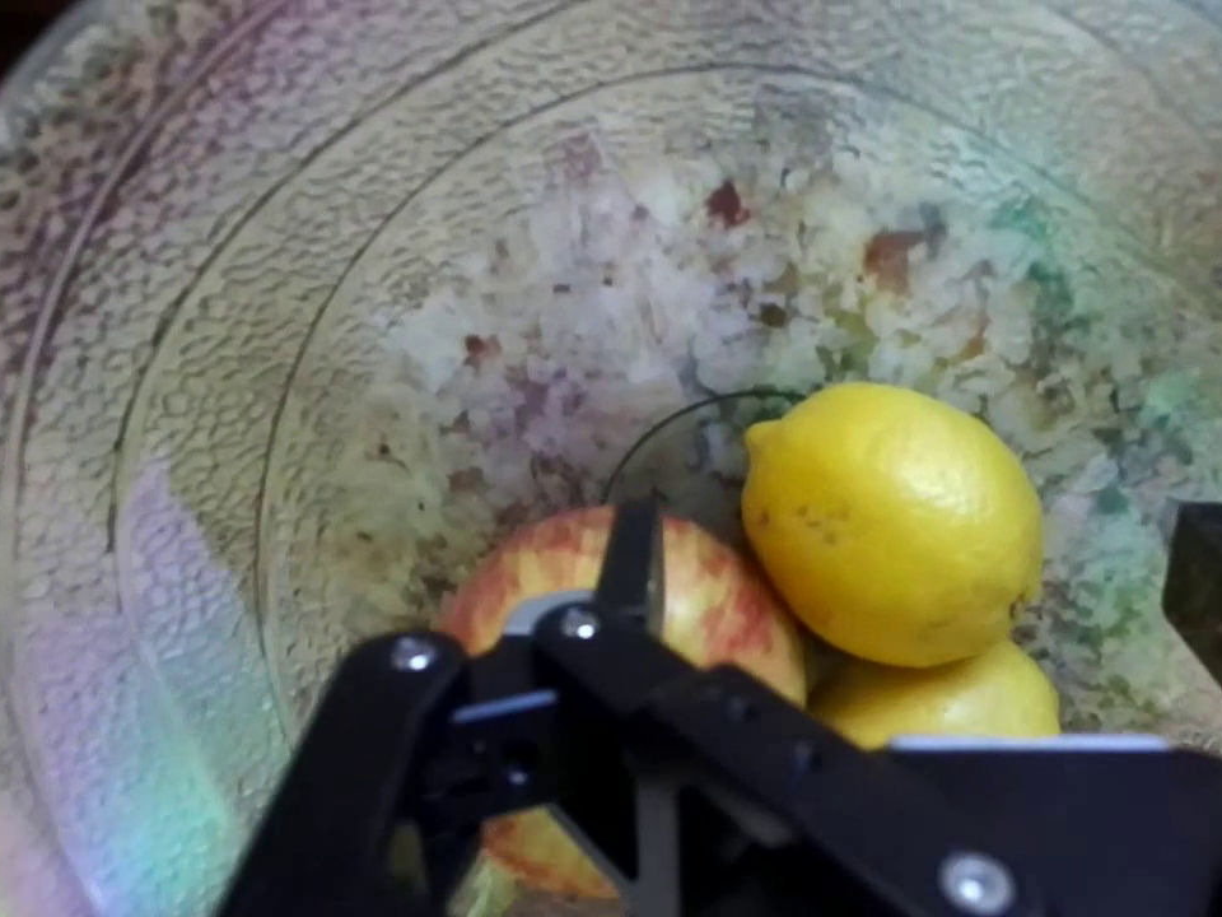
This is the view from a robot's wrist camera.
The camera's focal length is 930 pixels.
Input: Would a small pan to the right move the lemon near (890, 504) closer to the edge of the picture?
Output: no
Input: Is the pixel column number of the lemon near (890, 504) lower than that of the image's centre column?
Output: no
